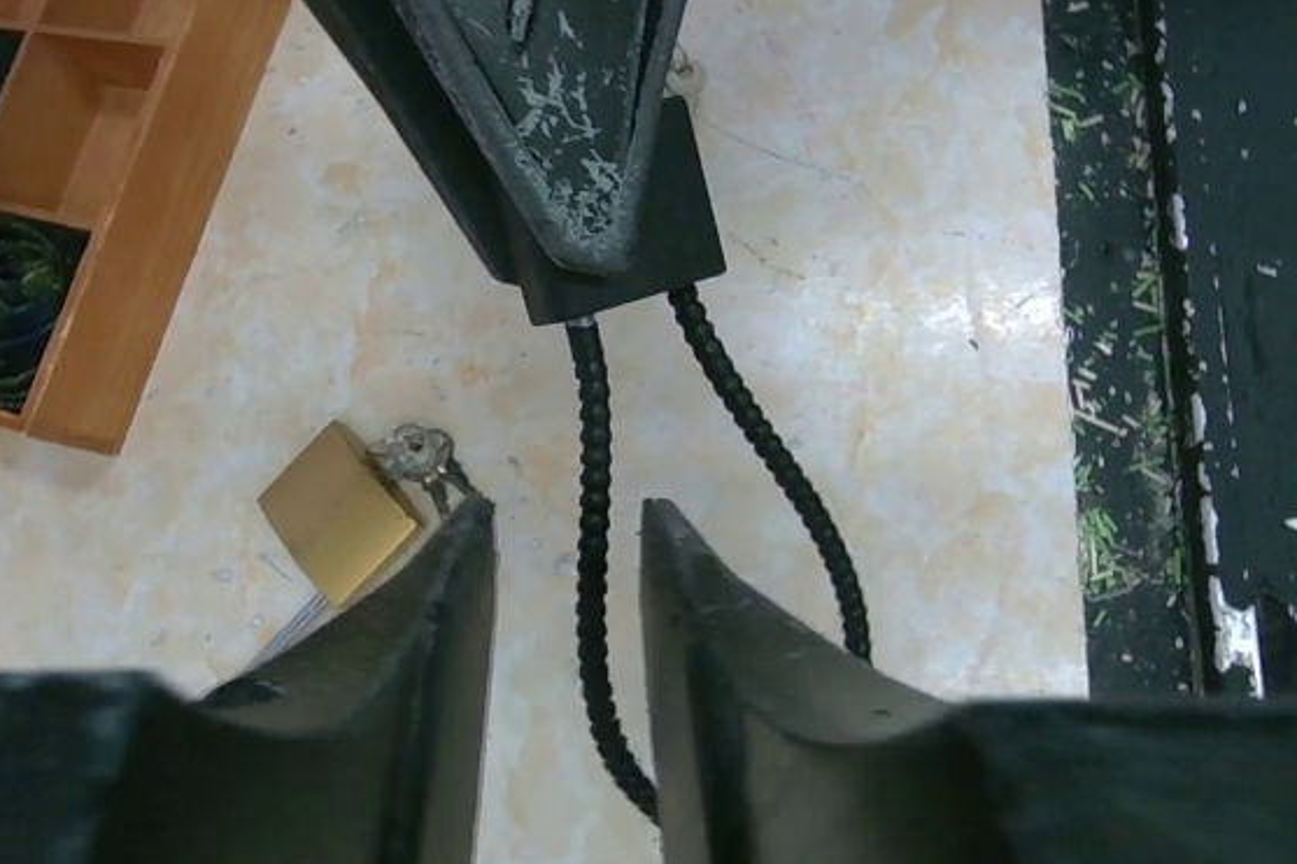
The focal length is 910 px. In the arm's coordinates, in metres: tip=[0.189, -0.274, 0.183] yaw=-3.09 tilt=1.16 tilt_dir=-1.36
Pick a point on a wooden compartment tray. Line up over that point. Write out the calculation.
Wooden compartment tray: pixel (145, 10)
Where the gripper would land: (583, 530)
Offset right in the picture ≈ -0.279 m
Offset up in the picture ≈ 0.288 m
Picture right, in the arm's axes = (cos(yaw), sin(yaw)) = (cos(-3.09), sin(-3.09)) = (-0.999, -0.052)
Picture up, in the arm's axes = (-sin(yaw), cos(yaw)) = (0.052, -0.999)
Move = offset right × picture right + offset up × picture up = -0.279 × (-0.999, -0.052) + 0.288 × (0.052, -0.999) = (0.294, -0.273) m
New position = tip + move = (0.189, -0.274) + (0.294, -0.273) = (0.483, -0.547) m
Distance to move = √(0.294² + (-0.273)²) = 0.401 m
Lined up already (within 0.02 m)? 0.401 ≥ 0.02, so no
